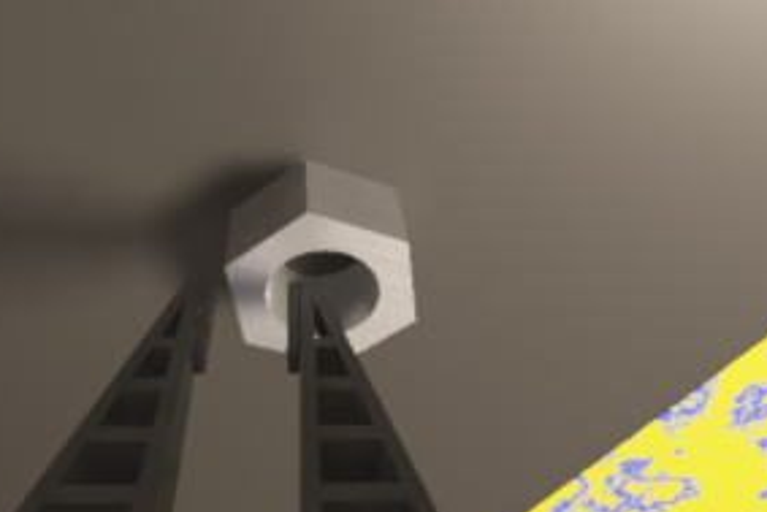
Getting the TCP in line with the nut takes 1.5 cm right and 1.9 cm up.
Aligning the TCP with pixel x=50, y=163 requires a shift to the left.
